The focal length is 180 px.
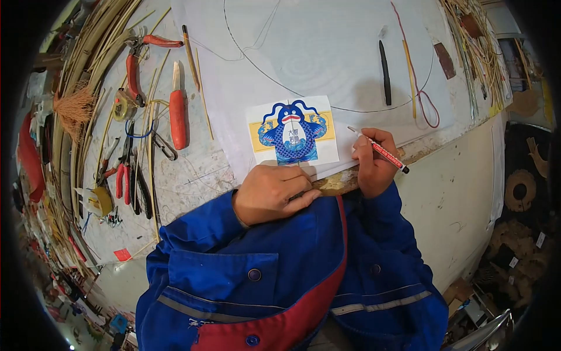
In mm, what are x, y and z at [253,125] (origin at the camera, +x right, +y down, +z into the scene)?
(-57, -83, 301)

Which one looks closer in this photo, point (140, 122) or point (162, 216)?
point (140, 122)

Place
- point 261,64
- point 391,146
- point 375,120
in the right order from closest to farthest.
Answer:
point 391,146 → point 261,64 → point 375,120

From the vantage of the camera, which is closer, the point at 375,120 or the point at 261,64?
the point at 261,64

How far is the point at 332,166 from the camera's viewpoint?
12.94 inches

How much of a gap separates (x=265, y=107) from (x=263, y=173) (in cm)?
11.6

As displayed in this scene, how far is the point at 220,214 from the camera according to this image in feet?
0.900

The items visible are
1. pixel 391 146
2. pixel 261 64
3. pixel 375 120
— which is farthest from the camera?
pixel 375 120

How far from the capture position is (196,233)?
0.908 ft

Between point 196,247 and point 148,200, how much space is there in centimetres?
18.5

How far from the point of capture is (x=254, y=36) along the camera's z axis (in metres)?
0.255

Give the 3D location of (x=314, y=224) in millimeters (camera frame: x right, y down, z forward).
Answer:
(38, 71, 246)

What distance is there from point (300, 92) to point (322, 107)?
47mm

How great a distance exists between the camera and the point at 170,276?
0.164 m

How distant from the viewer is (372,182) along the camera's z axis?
0.871 ft

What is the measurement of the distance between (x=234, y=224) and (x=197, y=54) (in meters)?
0.316

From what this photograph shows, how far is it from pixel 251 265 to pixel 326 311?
3.90 inches

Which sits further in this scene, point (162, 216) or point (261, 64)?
point (162, 216)

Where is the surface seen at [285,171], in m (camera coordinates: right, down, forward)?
(-0.002, -0.005, 0.277)

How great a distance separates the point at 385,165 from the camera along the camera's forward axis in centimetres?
26.1

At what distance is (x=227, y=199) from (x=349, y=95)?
28.4cm

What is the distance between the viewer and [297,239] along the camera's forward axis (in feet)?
0.741

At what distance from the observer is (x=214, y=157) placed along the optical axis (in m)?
0.312
